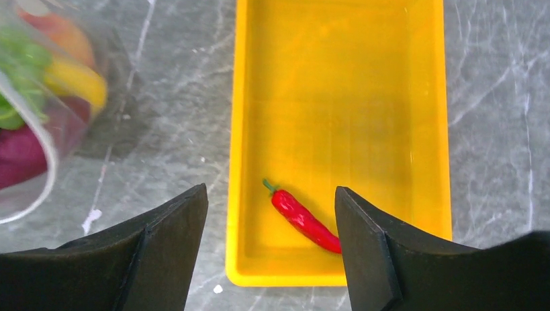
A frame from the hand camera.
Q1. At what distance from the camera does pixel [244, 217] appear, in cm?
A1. ~35.4 cm

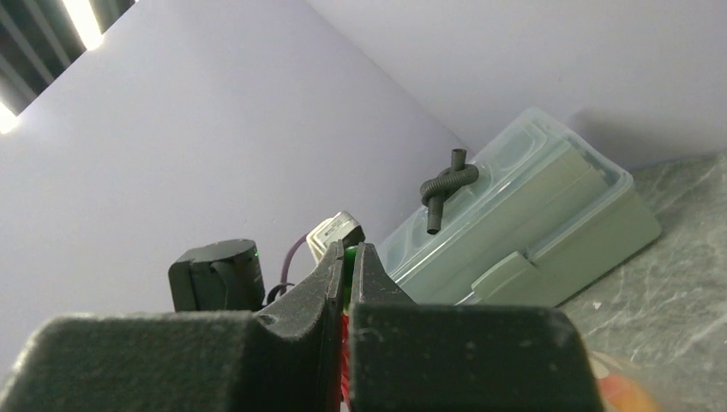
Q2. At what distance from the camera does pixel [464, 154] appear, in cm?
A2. ~60.5 cm

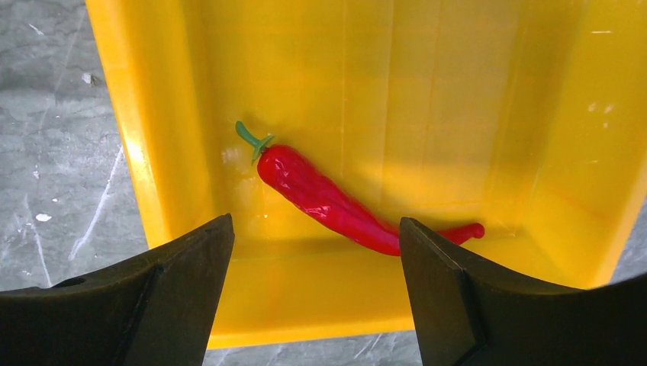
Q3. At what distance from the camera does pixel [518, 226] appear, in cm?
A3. ~23.7 cm

